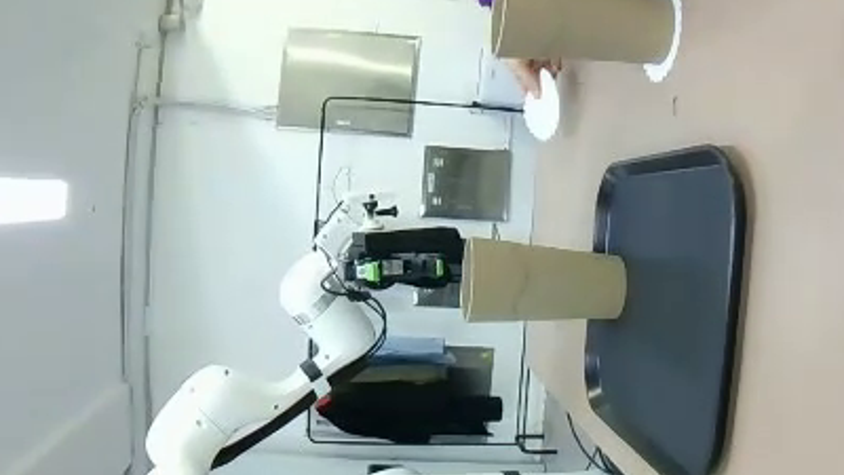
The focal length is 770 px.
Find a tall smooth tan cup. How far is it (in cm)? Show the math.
Pixel: (511, 279)
Edge pixels: (463, 280), (625, 280)
Size in the image = 625 − 463 = 162 px
Real size ≈ 16.2 cm
Depth = focal length × real size ÷ size in the image = 770 × 16.2 ÷ 162 = 77.0 cm
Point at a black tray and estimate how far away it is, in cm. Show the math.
Pixel: (672, 216)
Edge pixels: (653, 465), (676, 152)
Size in the image = √((676 − 653)² + (465 − 152)²) = 314 px
Real size ≈ 26.2 cm
Depth = focal length × real size ÷ size in the image = 770 × 26.2 ÷ 314 = 64.2 cm
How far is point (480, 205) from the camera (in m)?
4.439
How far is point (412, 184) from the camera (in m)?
4.354
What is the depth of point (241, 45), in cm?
415.5
